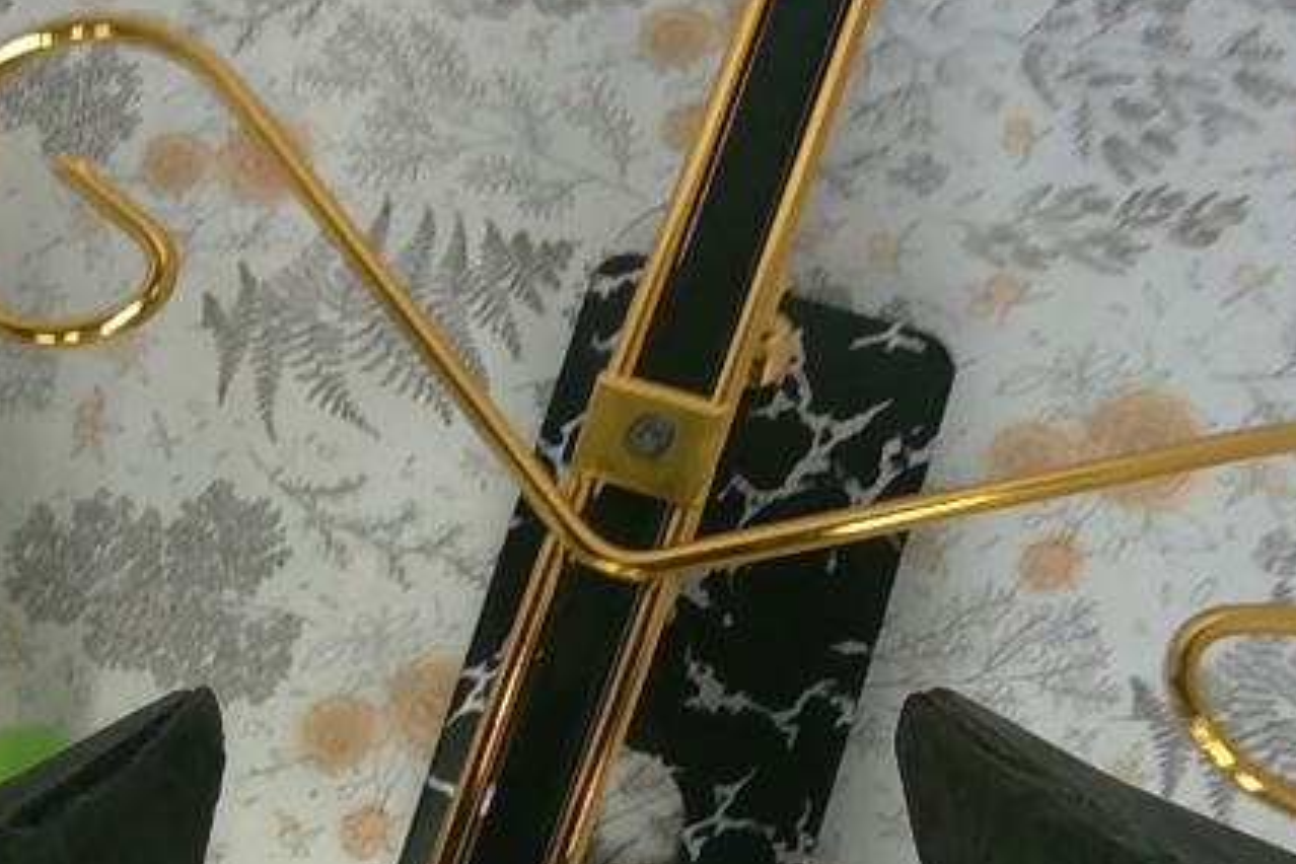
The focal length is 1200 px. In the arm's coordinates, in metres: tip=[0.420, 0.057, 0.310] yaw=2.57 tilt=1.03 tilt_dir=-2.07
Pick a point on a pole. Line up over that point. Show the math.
Pole: pixel (725, 333)
Spot straight below the gripper: (584, 711)
Error right in the image ~ 0.021 m
Error up in the image ~ 0.055 m
Image right, in the arm's axes = (cos(yaw), sin(yaw)) = (cos(2.57), sin(2.57)) = (-0.841, 0.541)
Image up, in the arm's axes = (-sin(yaw), cos(yaw)) = (-0.541, -0.841)
Move = error right * image right + error up * image up = 0.021 * (-0.841, 0.541) + 0.055 * (-0.541, -0.841) = (-0.047, -0.035) m
Goal = tip + move = (0.420, 0.057) + (-0.047, -0.035) = (0.373, 0.022) m
Distance to move = sqrt((-0.047)**2 + (-0.035)**2) = 0.059 m
Lined up before moving (within 0.02 m)? 0.059 >= 0.02, so no
